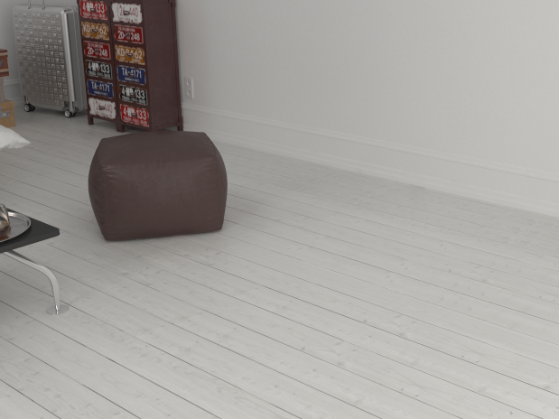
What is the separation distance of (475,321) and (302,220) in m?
1.25

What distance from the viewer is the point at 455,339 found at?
8.85 feet

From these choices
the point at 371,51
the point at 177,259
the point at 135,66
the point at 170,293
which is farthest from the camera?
the point at 135,66

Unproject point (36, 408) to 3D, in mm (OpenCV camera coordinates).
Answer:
(-698, 574, 2406)

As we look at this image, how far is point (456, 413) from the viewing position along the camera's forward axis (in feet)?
7.49

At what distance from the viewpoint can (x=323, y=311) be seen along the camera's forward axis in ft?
9.61

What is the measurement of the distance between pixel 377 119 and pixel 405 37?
50 cm

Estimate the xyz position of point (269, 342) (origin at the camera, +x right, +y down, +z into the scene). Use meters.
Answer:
(-0.03, 0.45, 2.73)

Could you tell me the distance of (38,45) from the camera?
6164mm

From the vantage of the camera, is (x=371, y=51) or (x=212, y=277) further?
(x=371, y=51)

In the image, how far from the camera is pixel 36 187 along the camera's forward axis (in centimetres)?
450

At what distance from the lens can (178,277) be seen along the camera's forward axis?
10.7 feet

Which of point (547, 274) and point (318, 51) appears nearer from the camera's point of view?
point (547, 274)

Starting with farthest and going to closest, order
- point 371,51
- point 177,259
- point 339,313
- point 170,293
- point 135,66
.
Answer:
point 135,66 → point 371,51 → point 177,259 → point 170,293 → point 339,313

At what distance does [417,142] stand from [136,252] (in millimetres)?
1661

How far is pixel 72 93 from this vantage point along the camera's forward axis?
20.1ft

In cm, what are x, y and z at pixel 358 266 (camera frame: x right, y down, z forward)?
(33, 24, 331)

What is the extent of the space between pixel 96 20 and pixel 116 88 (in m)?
0.49

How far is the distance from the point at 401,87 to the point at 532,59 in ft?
2.60

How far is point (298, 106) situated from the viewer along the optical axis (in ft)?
15.9

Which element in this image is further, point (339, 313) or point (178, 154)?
point (178, 154)

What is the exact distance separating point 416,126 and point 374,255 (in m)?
1.12

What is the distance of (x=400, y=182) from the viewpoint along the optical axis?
442 cm
